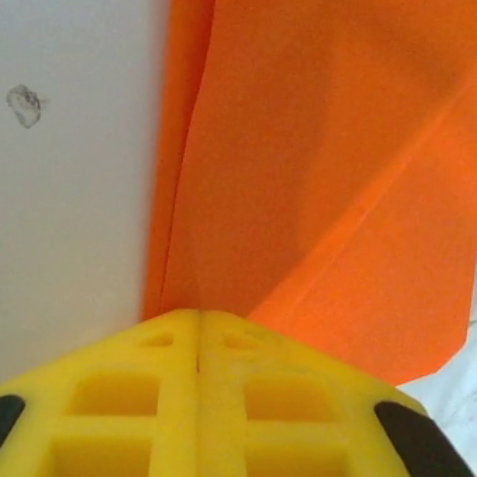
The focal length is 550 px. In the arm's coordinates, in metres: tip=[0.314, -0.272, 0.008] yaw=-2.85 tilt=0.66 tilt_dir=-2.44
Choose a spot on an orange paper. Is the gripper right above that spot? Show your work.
Orange paper: pixel (323, 209)
Where the gripper would land: (198, 341)
Offset right in the image ≈ 0.027 m
Offset up in the image ≈ 0.020 m
Image right, in the arm's axes = (cos(yaw), sin(yaw)) = (cos(-2.85), sin(-2.85)) = (-0.958, -0.287)
Image up, in the arm's axes = (-sin(yaw), cos(yaw)) = (0.287, -0.958)
Move = offset right · image right + offset up · image up = 0.027 · (-0.958, -0.287) + 0.020 · (0.287, -0.958) = (-0.020, -0.027) m
Goal = tip + move = (0.314, -0.272) + (-0.020, -0.027) = (0.294, -0.299) m
Length of the move = √((-0.020)² + (-0.027)²) = 0.034 m
Lined up (within 0.02 m)? 0.034 ≥ 0.02, so no
